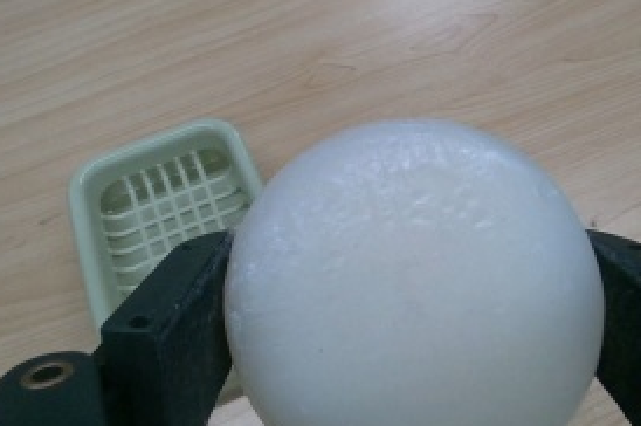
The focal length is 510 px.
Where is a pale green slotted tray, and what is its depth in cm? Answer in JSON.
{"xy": [162, 204], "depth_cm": 24.8}
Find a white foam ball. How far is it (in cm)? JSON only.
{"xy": [415, 305], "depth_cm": 7.4}
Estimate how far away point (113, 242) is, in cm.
23.8
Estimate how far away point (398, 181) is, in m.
0.079
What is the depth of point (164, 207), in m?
0.248
